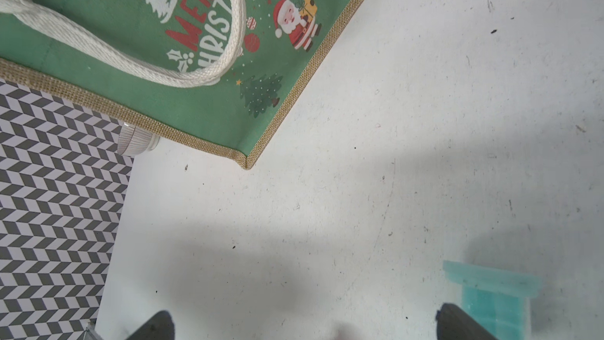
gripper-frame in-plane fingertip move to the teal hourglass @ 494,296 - Right by 10.7 cm, then down by 2.8 cm.
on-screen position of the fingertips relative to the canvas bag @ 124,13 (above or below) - Below.
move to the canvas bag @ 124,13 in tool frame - Left by 12.6 cm, then up by 10.1 cm, then forward by 16.1 cm.
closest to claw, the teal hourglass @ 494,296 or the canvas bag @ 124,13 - The teal hourglass.
